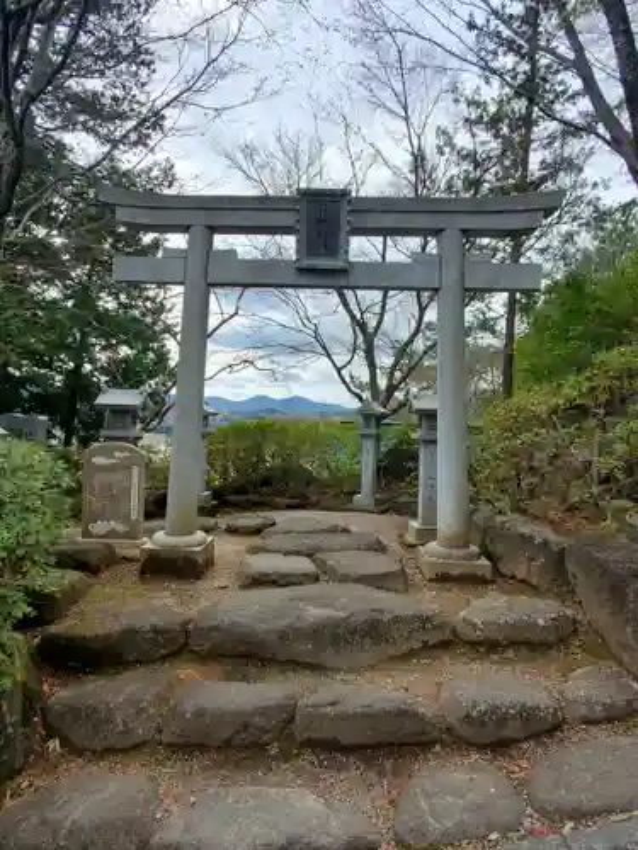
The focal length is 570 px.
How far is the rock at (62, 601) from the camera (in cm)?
299.0
